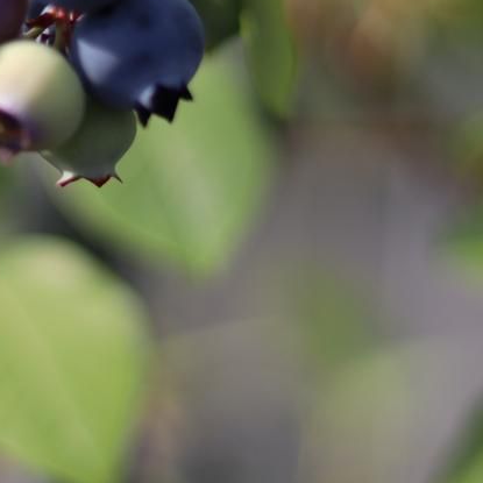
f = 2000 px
The ripe blue blueberry at (141, 50) and point (76, 19) are 1.4 cm apart.
Point (36, 94) is at a depth of 20.0 cm.
The distance from the camera to the ripe blue blueberry at (141, 50) comes out to 20.5 cm.
Point (7, 93) appears at a camera distance of 19.8 cm.
The z-distance from the camera to point (42, 446) is 35.8 cm.
The distance from the camera to point (76, 19) comes out to 21.7 cm.
The vector from point (42, 446) to point (36, 94) has a length of 17.0 cm.
